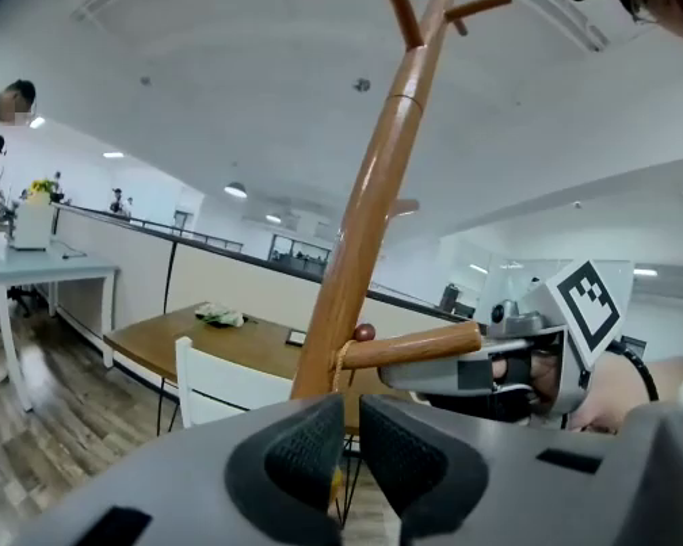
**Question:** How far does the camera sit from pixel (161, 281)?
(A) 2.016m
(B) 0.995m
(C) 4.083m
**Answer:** B

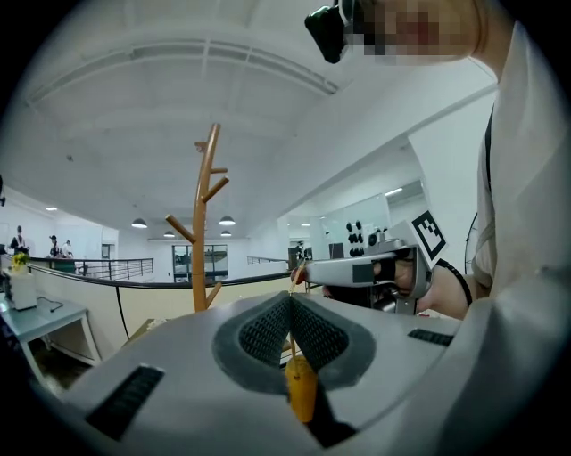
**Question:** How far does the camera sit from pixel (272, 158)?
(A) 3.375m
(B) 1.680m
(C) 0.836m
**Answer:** A

